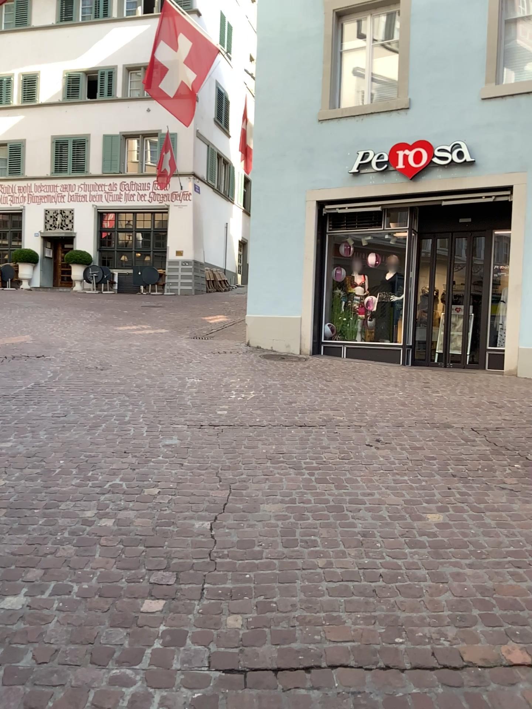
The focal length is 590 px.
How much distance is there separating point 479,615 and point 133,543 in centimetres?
160

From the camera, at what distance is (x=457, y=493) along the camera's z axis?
11.6 ft

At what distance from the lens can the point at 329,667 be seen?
80.6 inches

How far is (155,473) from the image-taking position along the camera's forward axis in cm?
378

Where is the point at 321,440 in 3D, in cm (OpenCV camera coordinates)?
(42, 68, 455)

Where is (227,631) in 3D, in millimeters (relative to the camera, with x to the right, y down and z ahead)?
(-152, 1064, 2242)

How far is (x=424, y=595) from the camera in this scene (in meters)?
2.48

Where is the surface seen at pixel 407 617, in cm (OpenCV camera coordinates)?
(55, 105, 233)

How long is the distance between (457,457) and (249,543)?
190 cm

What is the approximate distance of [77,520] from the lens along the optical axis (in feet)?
10.2

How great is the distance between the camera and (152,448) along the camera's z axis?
4.25 meters

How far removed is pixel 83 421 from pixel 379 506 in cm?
262

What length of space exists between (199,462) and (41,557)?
1418 mm

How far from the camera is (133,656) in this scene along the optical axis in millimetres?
2090

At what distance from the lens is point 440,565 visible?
2.72 metres

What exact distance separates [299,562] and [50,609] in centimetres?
109

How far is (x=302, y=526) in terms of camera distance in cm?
311
